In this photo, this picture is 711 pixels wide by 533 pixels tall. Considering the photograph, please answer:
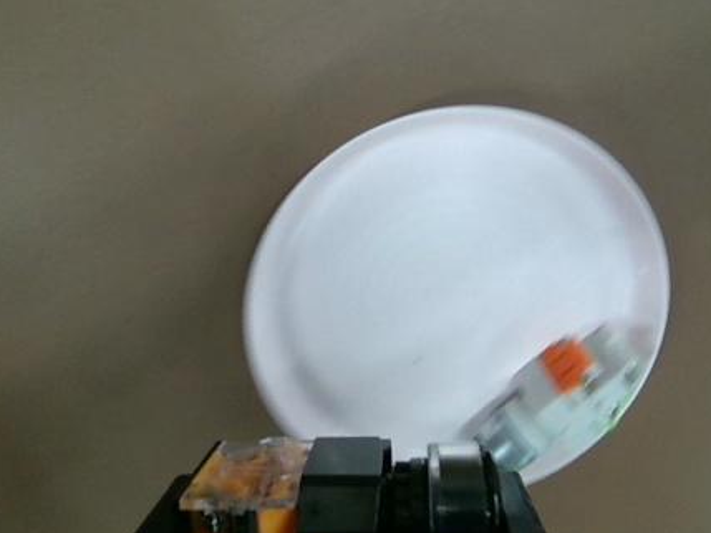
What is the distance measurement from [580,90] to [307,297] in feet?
0.487

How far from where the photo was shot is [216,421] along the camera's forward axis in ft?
1.039

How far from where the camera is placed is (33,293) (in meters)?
0.295

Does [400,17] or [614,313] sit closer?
[400,17]

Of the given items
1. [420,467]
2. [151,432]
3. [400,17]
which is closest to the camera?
[420,467]

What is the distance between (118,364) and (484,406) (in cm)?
17.6

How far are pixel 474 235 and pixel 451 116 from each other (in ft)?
0.182

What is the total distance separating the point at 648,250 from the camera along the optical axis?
27.4cm

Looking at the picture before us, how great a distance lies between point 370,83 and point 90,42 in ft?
0.370

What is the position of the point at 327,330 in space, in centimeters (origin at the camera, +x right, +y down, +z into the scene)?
(-1.3, 2.9, 29.6)

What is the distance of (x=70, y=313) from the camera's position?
0.298 metres

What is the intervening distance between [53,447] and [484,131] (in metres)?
0.255

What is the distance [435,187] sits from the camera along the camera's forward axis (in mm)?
275

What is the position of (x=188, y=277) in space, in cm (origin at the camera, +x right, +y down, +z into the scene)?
(-7.5, 0.5, 29.2)

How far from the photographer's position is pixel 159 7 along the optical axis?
0.836 feet

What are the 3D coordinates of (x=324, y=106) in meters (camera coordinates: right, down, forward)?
(-0.013, -0.067, 0.268)

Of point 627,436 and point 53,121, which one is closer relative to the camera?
point 53,121

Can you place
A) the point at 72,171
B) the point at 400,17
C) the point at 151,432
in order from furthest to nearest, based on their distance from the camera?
the point at 151,432
the point at 72,171
the point at 400,17

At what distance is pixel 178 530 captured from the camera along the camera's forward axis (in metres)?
0.135

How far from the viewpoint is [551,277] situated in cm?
29.0

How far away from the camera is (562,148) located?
0.861ft

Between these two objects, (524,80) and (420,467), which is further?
(524,80)

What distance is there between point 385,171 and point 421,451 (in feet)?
0.466
